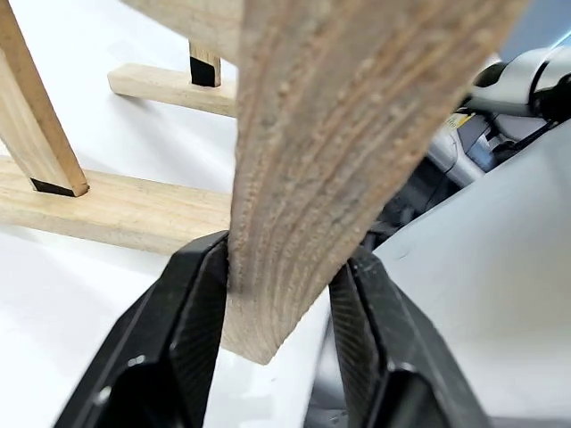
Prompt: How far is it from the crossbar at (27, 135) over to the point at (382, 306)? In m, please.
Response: 0.148

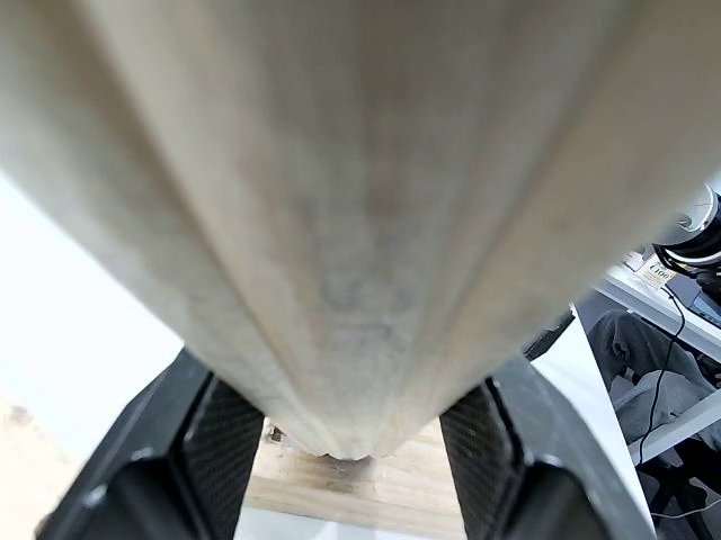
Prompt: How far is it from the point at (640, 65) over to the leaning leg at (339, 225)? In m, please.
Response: 0.028

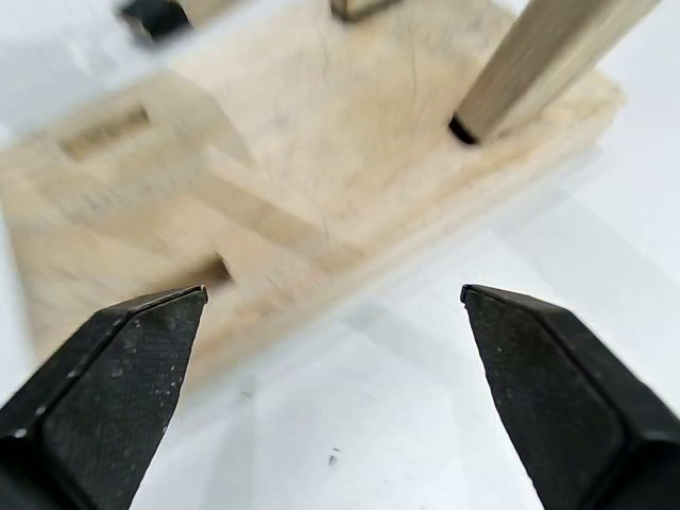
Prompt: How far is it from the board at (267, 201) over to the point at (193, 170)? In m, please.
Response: 0.042

